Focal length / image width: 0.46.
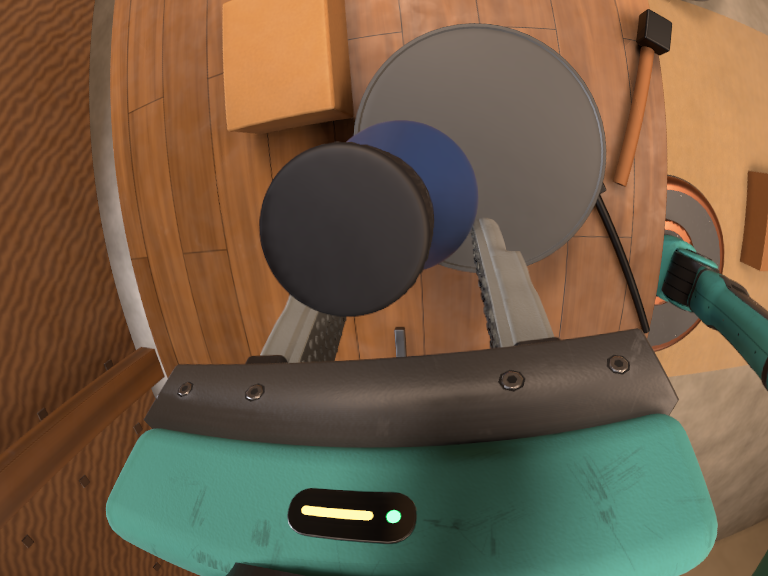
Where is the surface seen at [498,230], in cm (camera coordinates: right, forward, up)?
(4.4, 12.9, 2.2)

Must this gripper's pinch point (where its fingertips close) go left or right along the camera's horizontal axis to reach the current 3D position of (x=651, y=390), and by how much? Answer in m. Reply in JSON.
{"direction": "right", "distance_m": 0.033}

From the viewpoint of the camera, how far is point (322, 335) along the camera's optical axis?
0.358 feet

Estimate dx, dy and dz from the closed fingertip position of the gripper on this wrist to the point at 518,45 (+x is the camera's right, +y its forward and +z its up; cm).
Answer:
(14.2, 16.4, 26.0)

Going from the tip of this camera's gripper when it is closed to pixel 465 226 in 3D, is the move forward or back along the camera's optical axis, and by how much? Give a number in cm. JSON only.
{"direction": "back", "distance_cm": 3.2}

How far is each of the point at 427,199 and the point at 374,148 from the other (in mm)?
13

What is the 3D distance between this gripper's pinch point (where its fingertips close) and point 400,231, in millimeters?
98

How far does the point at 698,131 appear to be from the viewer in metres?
0.973

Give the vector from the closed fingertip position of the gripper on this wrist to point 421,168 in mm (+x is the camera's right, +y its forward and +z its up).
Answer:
(-2, -56, 16)

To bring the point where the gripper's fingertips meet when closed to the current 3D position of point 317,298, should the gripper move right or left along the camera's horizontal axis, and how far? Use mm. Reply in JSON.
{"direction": "left", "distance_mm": 24}

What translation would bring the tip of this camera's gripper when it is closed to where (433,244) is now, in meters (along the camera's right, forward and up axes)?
(0.003, -0.042, -0.004)

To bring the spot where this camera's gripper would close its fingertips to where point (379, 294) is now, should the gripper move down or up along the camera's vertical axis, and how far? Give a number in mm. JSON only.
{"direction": "down", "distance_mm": 18}

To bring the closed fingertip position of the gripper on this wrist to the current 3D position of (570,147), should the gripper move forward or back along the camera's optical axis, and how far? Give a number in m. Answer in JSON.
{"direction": "forward", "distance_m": 0.193}

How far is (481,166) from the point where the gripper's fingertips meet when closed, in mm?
272

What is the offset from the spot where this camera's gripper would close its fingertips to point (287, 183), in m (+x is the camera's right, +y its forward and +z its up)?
(-0.028, -0.097, 0.000)

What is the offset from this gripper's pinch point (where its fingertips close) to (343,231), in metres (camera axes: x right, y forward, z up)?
(-0.019, -0.096, -0.008)

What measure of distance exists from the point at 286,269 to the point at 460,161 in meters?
0.079

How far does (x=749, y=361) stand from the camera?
31.0 centimetres

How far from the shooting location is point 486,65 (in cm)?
33.1
